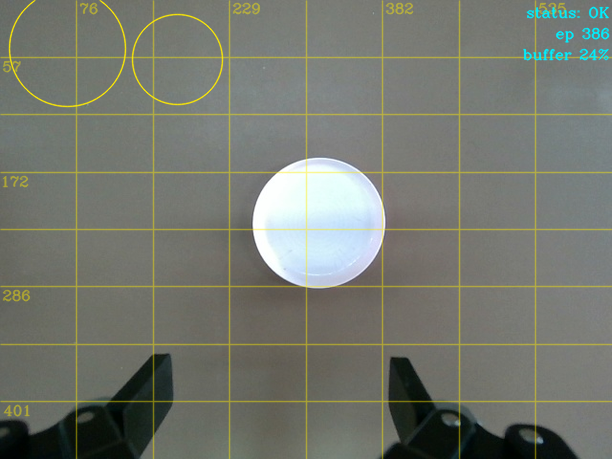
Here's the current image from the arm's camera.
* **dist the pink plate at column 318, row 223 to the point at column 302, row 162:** 91mm
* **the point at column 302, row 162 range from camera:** 503mm
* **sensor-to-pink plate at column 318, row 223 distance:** 533mm
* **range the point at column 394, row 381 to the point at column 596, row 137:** 579mm
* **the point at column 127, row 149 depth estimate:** 506mm
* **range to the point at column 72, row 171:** 508mm
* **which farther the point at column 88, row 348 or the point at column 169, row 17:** The point at column 88, row 348
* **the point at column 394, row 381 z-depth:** 142mm
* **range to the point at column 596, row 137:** 530mm
